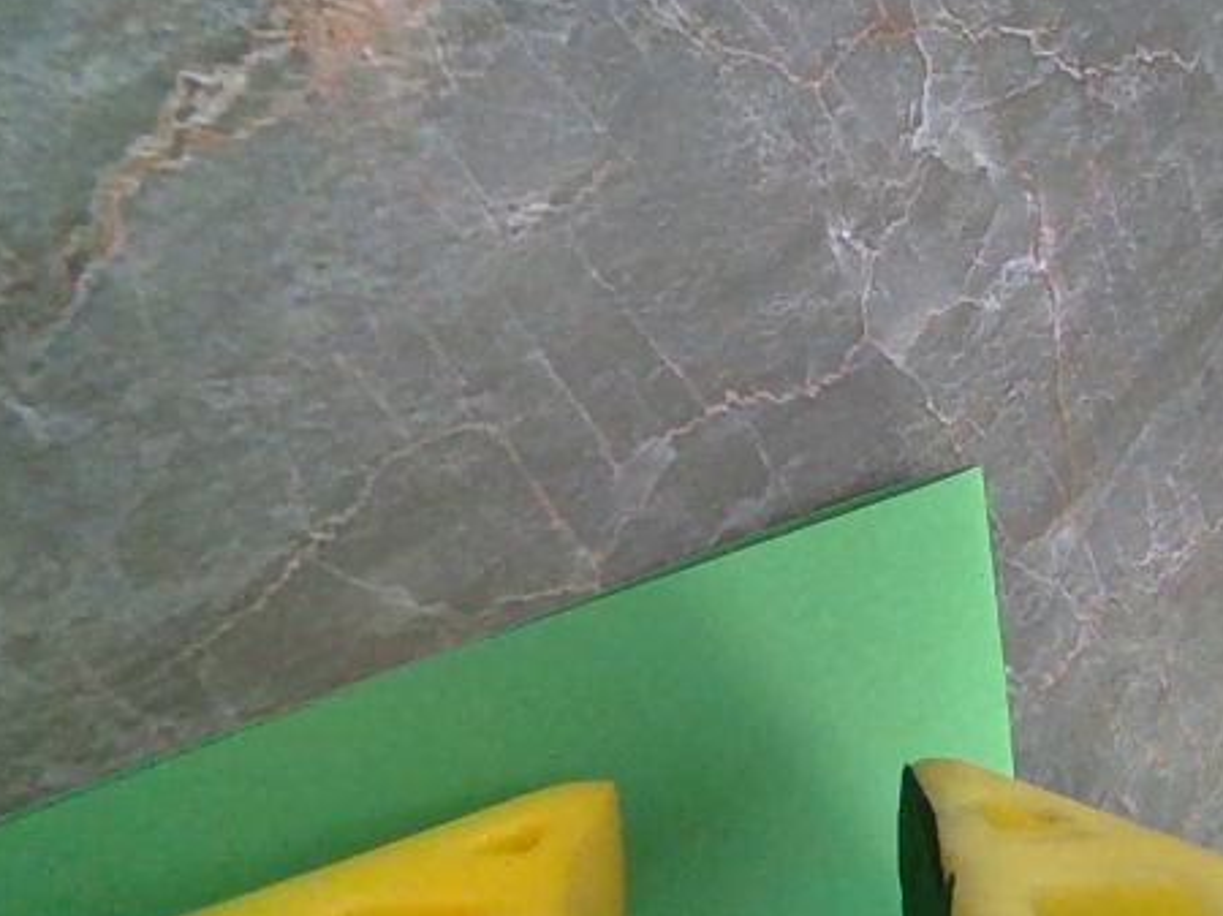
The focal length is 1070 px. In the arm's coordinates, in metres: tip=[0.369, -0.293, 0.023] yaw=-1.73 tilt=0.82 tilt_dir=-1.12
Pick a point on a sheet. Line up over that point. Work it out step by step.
Sheet: at (743, 670)
Spot straight below the gripper: (703, 791)
Error right in the image ≈ 0.004 m
Error up in the image ≈ 0.011 m
Image right, in the arm's axes = (cos(yaw), sin(yaw)) = (cos(-1.73), sin(-1.73)) = (-0.159, -0.987)
Image up, in the arm's axes = (-sin(yaw), cos(yaw)) = (0.987, -0.159)
Move = error right · image right + error up · image up = 0.004 · (-0.159, -0.987) + 0.011 · (0.987, -0.159) = (0.010, -0.006) m
Target = tip + move = (0.369, -0.293) + (0.010, -0.006) = (0.379, -0.299) m
Distance to move = √(0.010² + (-0.006)²) = 0.012 m
Lined up before moving (within 0.02 m)? 0.012 < 0.02, so yes
